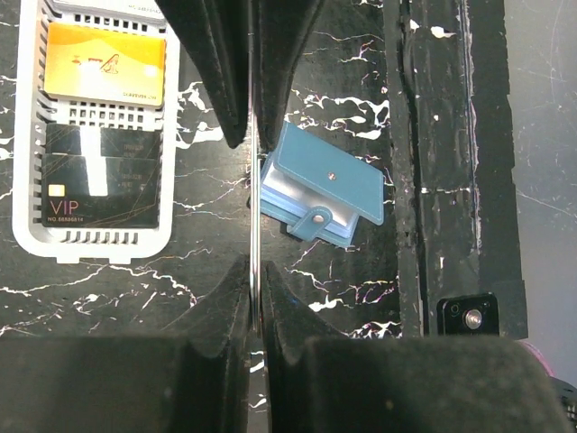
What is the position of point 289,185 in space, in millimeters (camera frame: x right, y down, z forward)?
(1, -27, 345)

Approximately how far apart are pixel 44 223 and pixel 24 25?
0.461 ft

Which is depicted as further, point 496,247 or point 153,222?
point 496,247

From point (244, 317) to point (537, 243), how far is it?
18.20 inches

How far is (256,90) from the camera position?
0.366 ft

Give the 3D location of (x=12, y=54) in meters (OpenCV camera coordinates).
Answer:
(-0.216, -0.127, 0.288)

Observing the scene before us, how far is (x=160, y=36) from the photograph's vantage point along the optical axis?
31.5 centimetres

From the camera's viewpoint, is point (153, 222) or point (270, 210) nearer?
point (153, 222)

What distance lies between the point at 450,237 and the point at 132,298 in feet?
1.048

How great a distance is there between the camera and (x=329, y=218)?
1.061 ft

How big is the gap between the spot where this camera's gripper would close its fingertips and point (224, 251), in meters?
0.196

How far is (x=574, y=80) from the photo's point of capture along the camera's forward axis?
0.476m

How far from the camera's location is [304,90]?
36.8 cm

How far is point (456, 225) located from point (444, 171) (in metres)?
0.058

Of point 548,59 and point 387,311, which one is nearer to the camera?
point 387,311

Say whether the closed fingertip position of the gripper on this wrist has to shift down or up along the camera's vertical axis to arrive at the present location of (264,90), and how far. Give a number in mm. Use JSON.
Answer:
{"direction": "up", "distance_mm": 54}

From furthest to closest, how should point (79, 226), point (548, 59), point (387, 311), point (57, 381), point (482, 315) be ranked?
1. point (548, 59)
2. point (482, 315)
3. point (387, 311)
4. point (79, 226)
5. point (57, 381)

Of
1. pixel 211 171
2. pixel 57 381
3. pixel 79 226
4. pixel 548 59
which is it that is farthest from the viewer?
pixel 548 59

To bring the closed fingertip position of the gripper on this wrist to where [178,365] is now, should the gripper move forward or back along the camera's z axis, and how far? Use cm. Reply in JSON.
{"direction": "back", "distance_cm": 11.3}

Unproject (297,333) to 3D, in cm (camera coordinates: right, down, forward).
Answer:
(0.2, 2.3, 7.8)

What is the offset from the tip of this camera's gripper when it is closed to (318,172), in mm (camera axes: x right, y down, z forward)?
(37, -55, 178)

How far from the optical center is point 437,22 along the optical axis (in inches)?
16.53

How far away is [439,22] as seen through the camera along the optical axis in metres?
0.420

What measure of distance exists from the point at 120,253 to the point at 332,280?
193 mm

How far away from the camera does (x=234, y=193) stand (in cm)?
34.3

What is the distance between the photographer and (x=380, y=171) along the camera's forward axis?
0.369 metres

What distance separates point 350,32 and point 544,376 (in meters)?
0.403
